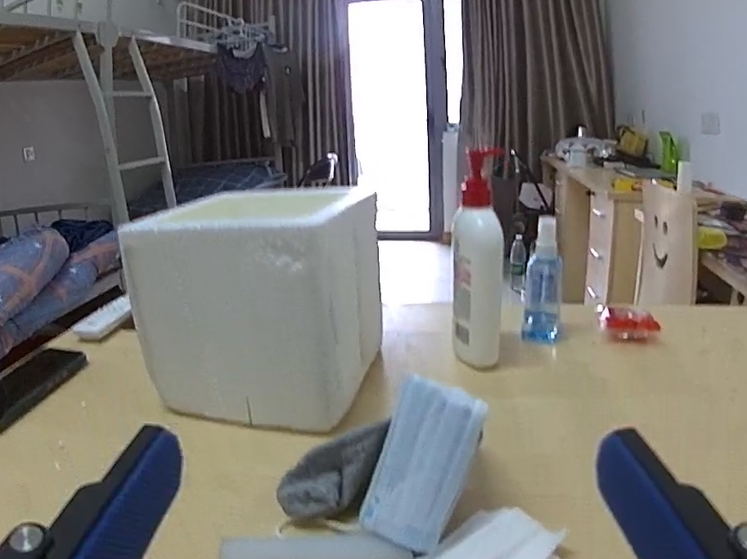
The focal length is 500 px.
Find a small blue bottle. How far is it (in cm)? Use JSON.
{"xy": [542, 293], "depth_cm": 49.3}
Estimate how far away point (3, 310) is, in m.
1.13
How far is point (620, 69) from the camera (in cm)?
295.5
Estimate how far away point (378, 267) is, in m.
0.48
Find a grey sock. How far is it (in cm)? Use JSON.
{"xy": [334, 475], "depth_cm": 28.0}
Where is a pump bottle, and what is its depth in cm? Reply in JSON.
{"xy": [477, 287], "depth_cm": 43.3}
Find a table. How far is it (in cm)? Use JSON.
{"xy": [672, 400], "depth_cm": 37.7}
